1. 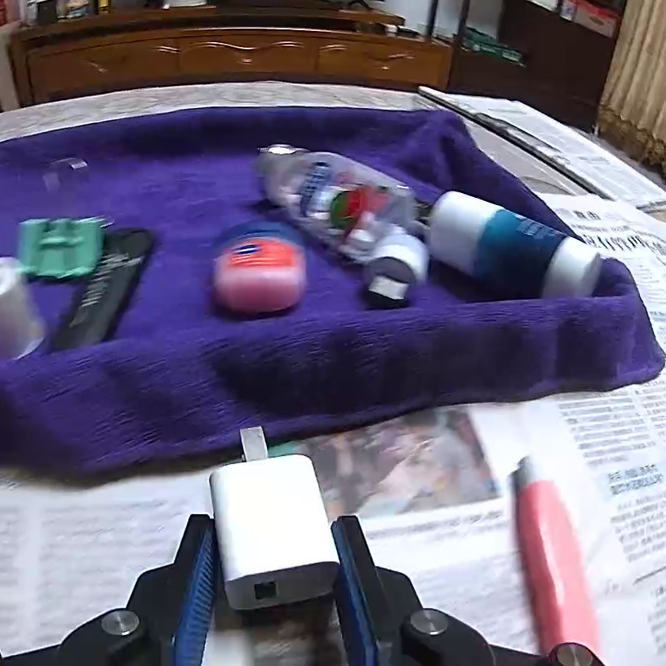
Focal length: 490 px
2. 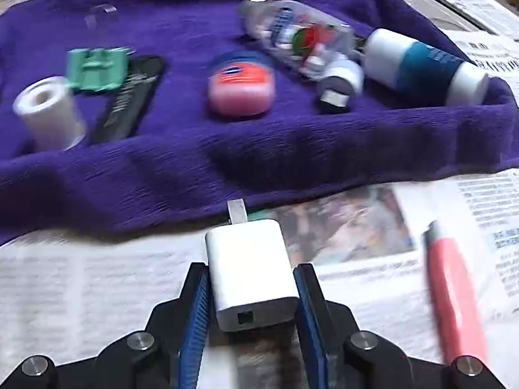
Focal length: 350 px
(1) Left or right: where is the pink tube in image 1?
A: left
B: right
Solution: B
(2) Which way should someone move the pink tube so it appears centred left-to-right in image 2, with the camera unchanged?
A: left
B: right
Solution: A
